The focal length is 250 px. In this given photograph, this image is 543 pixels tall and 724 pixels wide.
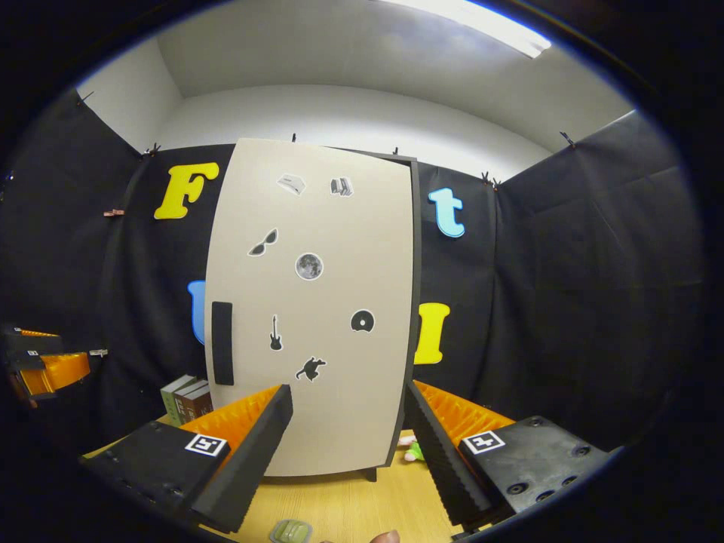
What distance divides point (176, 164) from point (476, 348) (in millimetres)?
1575

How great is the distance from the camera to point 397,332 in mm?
410

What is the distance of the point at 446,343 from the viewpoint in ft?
3.27

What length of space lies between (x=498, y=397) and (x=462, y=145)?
159.8 cm

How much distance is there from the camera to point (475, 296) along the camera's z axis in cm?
106.6

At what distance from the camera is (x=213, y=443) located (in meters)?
0.06

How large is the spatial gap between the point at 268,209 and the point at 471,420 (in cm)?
37.9

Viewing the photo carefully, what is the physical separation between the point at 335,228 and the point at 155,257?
1.990ft

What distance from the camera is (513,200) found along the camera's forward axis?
101.5cm

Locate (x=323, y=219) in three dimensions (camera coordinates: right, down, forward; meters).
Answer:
(-0.061, -0.095, 0.380)

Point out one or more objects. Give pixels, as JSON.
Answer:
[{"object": "door", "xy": [311, 302]}]

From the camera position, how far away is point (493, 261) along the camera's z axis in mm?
1118

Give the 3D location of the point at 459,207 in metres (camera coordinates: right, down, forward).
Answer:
(0.483, -0.354, 1.088)

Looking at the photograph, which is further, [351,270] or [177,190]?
[177,190]

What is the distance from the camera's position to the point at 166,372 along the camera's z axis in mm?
490

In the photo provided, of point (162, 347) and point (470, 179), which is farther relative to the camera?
point (470, 179)

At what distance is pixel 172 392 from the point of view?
1.213 feet

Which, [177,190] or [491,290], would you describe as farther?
[491,290]
